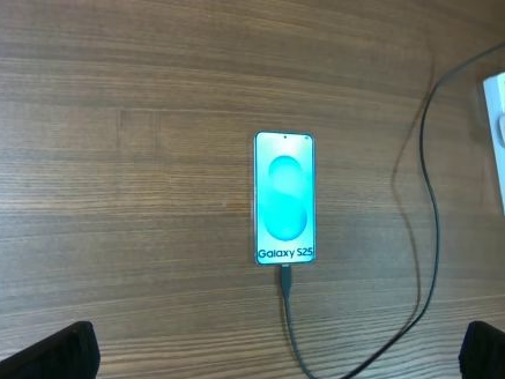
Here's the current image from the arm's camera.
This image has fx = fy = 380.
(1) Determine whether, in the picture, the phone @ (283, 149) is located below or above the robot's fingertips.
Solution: Above
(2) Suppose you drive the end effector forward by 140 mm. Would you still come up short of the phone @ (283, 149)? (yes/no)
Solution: Yes
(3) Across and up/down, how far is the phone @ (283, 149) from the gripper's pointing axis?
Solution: 1 mm to the right / 53 mm down
